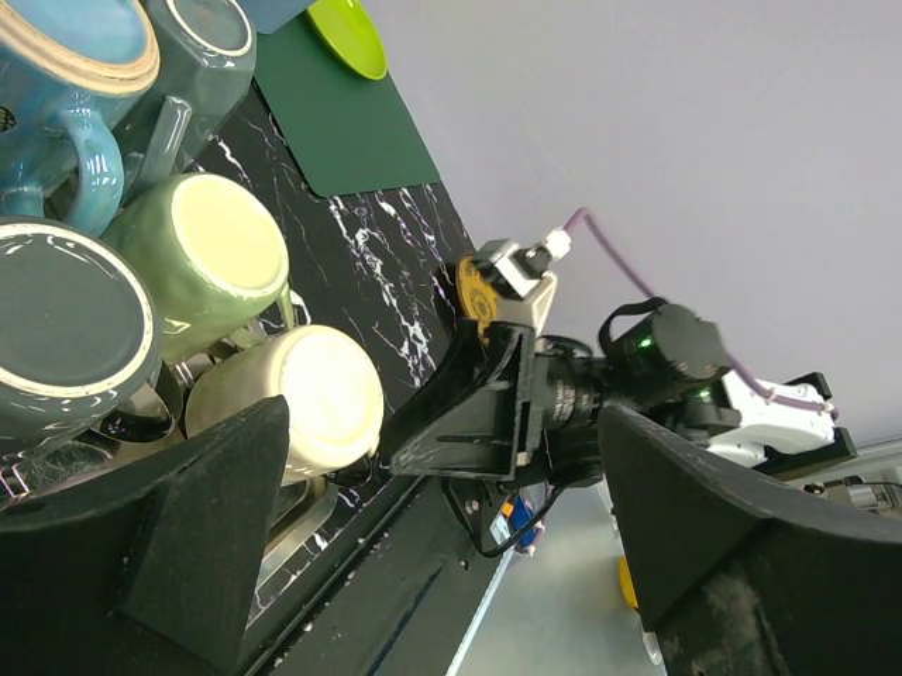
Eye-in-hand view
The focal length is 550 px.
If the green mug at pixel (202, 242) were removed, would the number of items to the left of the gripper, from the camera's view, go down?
yes
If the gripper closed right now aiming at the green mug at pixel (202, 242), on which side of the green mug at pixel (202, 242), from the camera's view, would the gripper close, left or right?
right
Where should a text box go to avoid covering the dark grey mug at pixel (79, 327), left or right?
right
